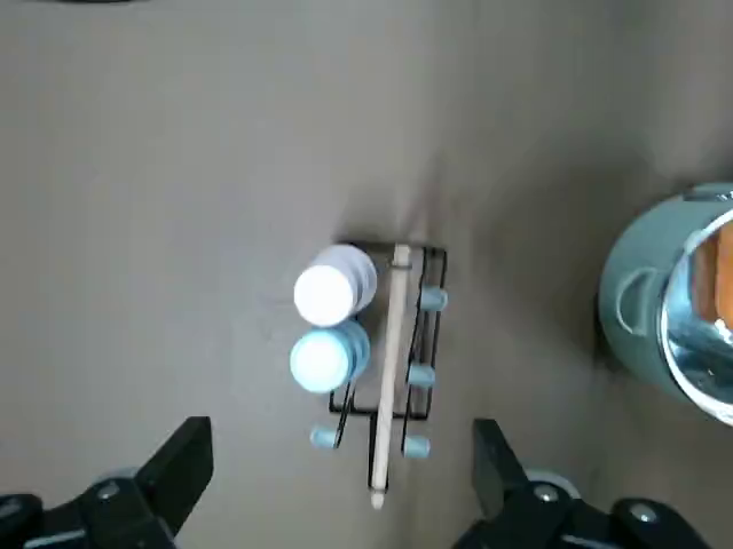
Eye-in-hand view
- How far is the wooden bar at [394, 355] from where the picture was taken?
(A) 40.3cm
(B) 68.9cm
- (A) 40.3cm
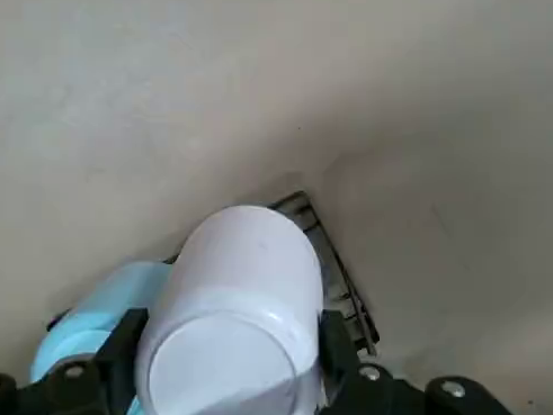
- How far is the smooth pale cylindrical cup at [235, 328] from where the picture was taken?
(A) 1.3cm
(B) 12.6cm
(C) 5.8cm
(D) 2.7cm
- (B) 12.6cm
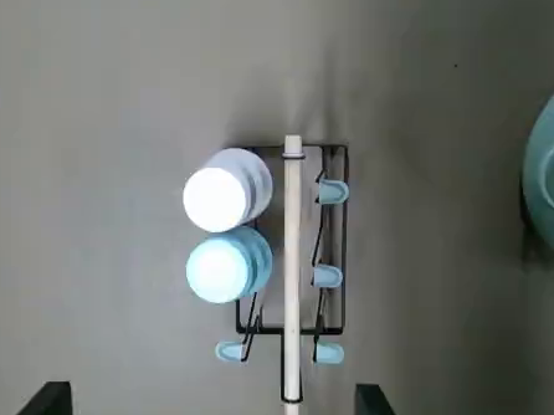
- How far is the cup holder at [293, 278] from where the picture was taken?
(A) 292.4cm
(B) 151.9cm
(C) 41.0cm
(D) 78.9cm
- (C) 41.0cm
